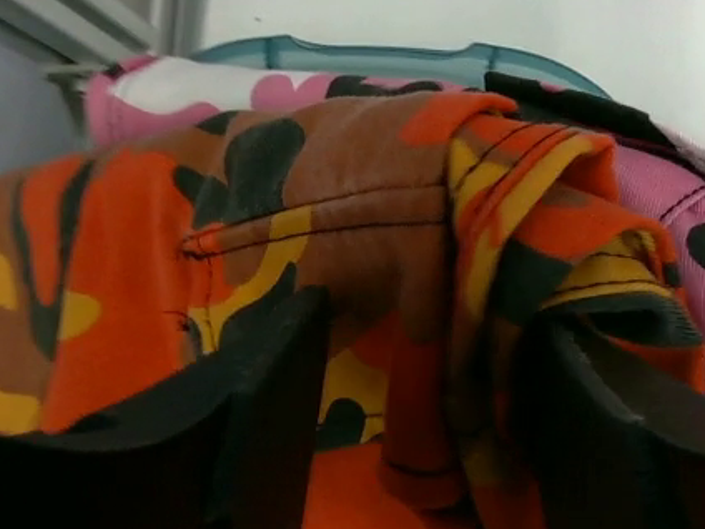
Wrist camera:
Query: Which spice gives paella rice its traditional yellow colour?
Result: Saffron
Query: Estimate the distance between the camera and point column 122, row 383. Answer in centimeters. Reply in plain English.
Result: Approximately 18.8 cm.
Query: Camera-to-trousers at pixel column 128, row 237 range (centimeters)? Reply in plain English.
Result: Roughly 18.8 cm.
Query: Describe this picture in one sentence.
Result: Two dark gripper fingers are at a bunched piece of orange, brown and yellow camouflage clothing, with pink patterned fabric and a teal plastic edge behind it.
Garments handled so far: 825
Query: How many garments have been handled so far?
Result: 825 garments have been handled so far.
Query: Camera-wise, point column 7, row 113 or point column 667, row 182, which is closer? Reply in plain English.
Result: Point column 667, row 182, it seems.
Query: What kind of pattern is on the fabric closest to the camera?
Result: It has a camouflage pattern in orange, brown, yellow and dark green.
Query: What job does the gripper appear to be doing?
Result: Handling clothes
